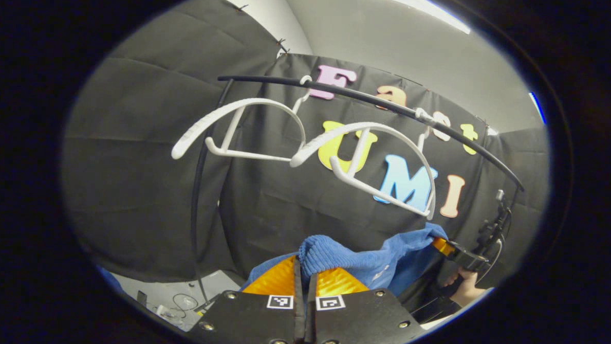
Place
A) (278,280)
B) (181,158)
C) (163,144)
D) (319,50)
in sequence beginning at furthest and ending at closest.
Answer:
(319,50), (181,158), (163,144), (278,280)

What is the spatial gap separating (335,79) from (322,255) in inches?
48.83

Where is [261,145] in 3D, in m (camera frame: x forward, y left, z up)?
(0.968, 0.268, 0.186)

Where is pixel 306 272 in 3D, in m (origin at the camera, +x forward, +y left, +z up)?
(0.097, -0.001, -0.082)

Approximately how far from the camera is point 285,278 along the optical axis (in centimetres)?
8.4

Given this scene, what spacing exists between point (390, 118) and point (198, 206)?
4.499ft

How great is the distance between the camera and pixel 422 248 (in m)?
0.170

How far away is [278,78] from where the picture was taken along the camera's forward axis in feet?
0.944

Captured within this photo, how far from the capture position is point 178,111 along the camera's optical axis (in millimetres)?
554

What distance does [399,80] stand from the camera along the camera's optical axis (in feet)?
3.098

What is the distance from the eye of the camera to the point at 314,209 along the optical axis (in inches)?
35.60

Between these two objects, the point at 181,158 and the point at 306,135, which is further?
the point at 306,135

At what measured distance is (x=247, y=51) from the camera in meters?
0.763

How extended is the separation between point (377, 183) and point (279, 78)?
0.862m

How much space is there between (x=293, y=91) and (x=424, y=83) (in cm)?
293.4

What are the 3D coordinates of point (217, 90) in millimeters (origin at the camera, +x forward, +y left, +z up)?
(715, 494, 523)

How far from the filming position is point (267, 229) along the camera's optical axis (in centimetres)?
90.7

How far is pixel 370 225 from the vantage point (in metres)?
0.856

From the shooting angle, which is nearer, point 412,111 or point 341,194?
point 412,111

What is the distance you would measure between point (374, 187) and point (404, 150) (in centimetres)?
34.7

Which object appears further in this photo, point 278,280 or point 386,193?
point 386,193

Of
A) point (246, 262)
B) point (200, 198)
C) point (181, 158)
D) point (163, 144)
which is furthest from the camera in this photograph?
point (246, 262)

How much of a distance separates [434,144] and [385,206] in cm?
62.1
